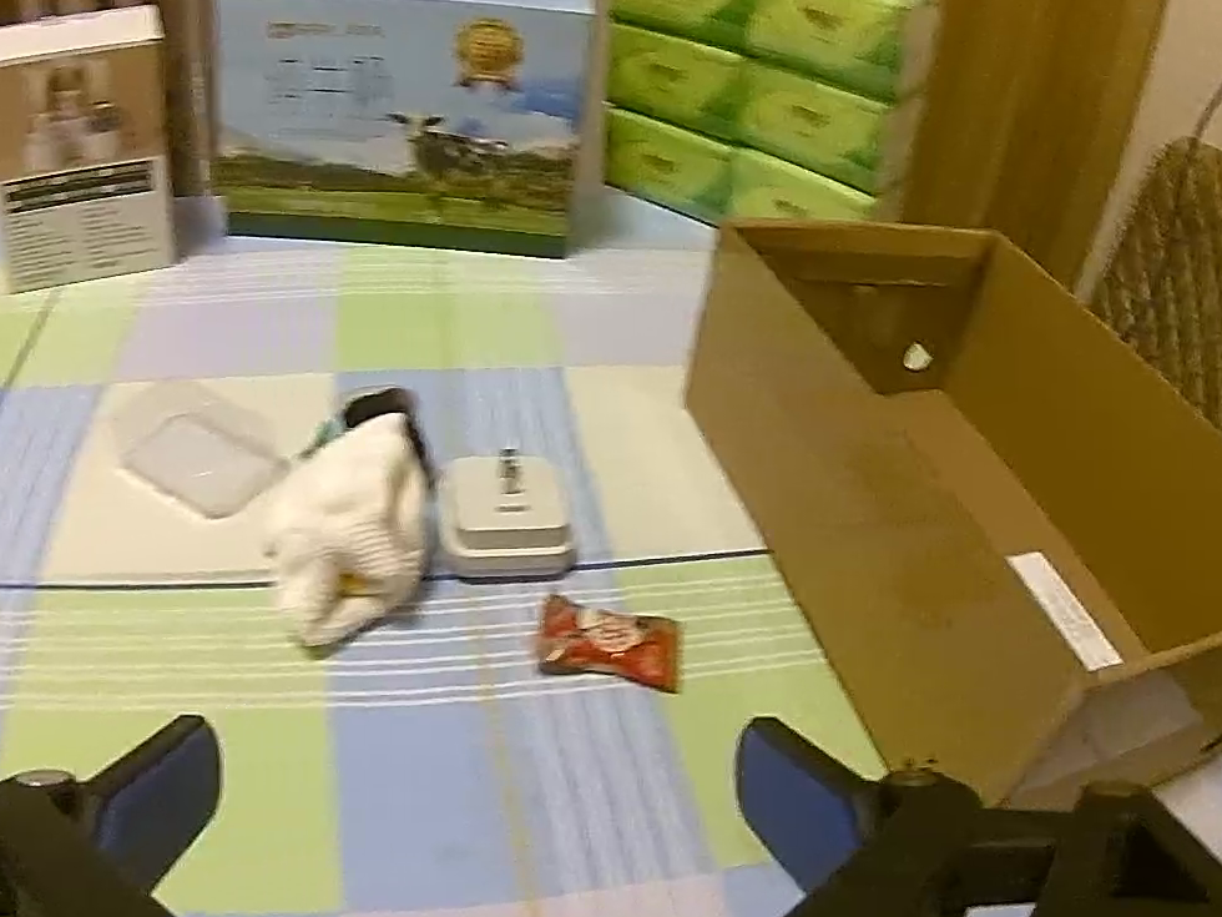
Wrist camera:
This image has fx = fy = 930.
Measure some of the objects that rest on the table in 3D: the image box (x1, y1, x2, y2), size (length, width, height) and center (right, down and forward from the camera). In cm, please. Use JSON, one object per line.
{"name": "white cloth", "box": [264, 414, 426, 650], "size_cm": [8.0, 7.3, 6.0], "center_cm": [-12.1, 3.7, 41.7]}
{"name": "red snack packet", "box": [536, 594, 681, 692], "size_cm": [6.6, 3.4, 1.5], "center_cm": [0.0, 8.5, 42.4]}

